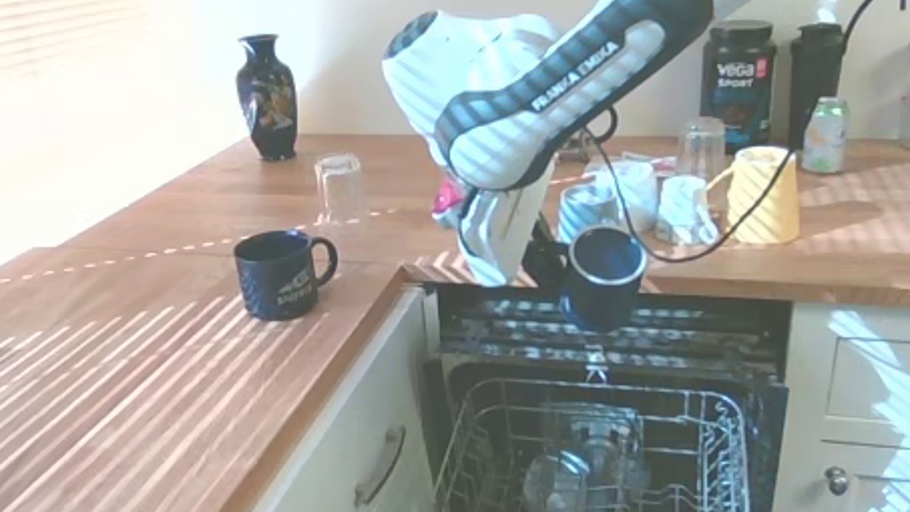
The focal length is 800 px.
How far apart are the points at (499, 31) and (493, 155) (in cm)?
13.9
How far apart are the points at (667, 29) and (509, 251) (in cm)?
32.3
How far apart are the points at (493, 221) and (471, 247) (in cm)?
3.7
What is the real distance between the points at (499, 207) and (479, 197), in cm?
2.3
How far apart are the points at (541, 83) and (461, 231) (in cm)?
21.5
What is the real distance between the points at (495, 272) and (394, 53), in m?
0.241
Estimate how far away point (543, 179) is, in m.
0.916
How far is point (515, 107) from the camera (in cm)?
63.9
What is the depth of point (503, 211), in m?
0.839
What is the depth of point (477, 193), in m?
0.820
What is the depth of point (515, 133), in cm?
65.2
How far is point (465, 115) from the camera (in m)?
0.663
